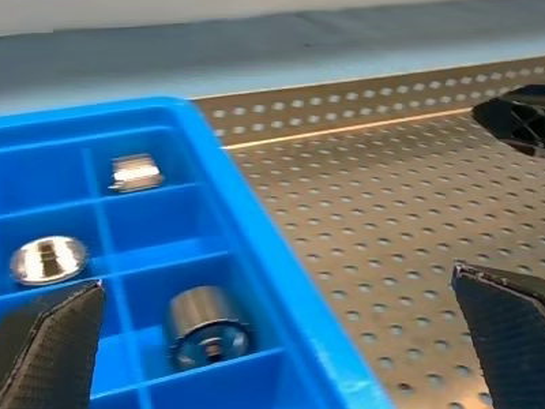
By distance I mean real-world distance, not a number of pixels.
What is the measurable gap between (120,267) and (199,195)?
52mm

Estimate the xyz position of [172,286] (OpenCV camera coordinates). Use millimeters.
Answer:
(-42, 35, 221)

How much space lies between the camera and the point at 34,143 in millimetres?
271

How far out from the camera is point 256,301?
20.3cm

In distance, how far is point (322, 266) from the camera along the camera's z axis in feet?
0.95

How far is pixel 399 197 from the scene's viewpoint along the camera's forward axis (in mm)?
356

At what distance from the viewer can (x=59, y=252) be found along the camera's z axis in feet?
0.76

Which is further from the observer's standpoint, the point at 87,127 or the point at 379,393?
the point at 87,127

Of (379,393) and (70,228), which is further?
(70,228)

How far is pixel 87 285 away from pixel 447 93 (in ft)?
1.38

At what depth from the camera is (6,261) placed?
232 mm

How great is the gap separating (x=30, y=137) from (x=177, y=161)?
0.254ft

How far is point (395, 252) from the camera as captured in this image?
309 millimetres

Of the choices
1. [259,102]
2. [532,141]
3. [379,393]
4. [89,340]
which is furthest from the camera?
[259,102]

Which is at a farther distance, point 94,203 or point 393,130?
point 393,130

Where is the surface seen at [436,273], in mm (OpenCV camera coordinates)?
(89, 38, 298)

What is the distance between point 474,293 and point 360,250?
20.9 centimetres

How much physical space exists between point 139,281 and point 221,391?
0.06 metres

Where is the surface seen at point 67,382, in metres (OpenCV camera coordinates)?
(-0.032, 0.028, 0.079)

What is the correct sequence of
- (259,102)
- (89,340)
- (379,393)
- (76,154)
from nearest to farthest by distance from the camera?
(89,340)
(379,393)
(76,154)
(259,102)

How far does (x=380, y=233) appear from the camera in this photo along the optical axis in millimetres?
321

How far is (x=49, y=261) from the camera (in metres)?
0.23

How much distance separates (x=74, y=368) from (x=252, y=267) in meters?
0.12
